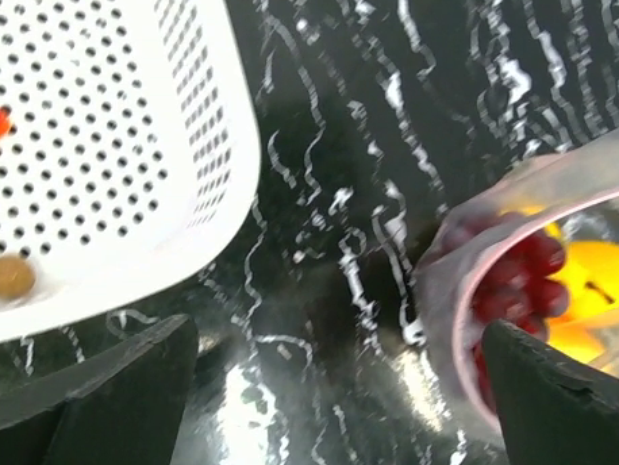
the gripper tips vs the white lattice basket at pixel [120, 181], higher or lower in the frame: Lower.
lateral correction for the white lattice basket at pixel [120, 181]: Left.
